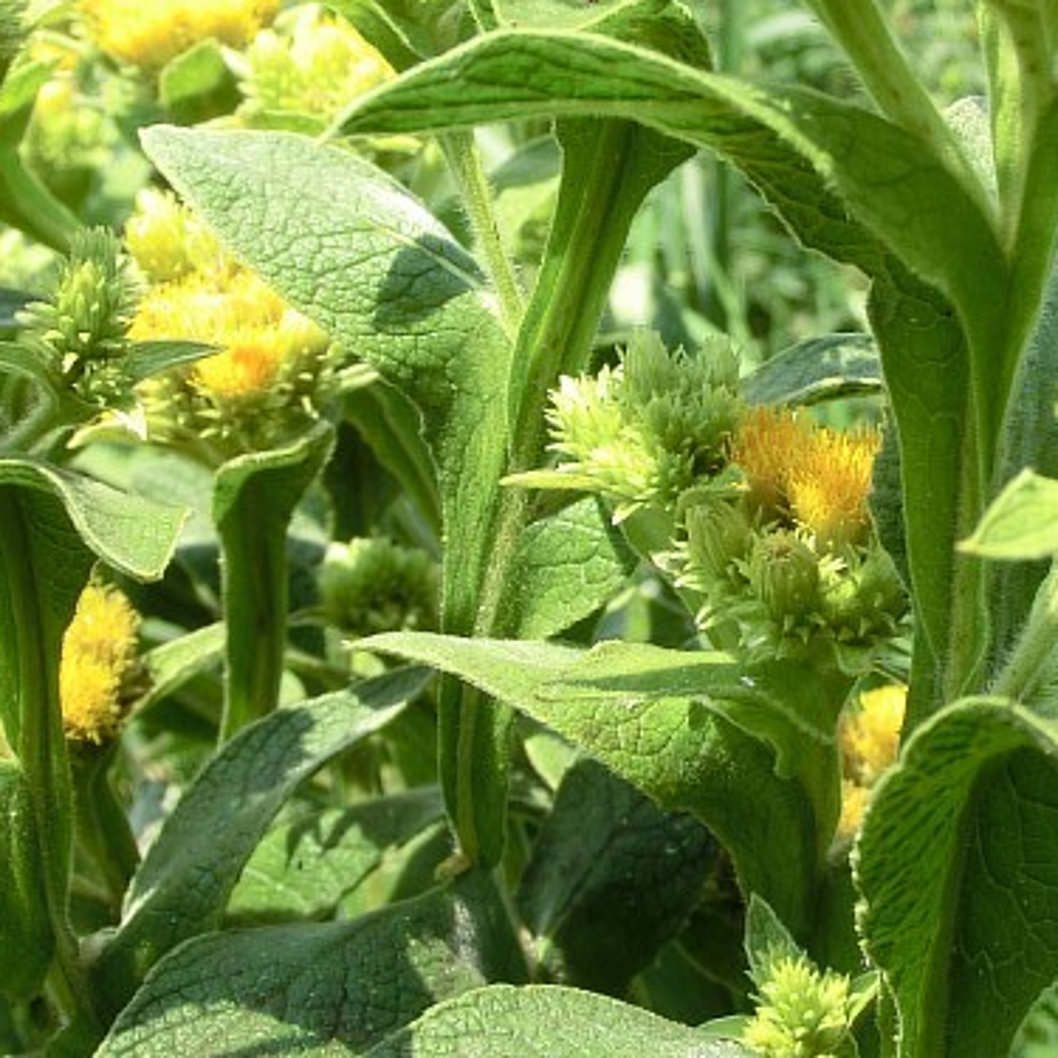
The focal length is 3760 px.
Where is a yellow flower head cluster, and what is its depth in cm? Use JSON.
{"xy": [238, 331], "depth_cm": 56.6}
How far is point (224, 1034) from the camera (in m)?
0.499
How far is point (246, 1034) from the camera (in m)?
0.499
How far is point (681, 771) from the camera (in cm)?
49.8
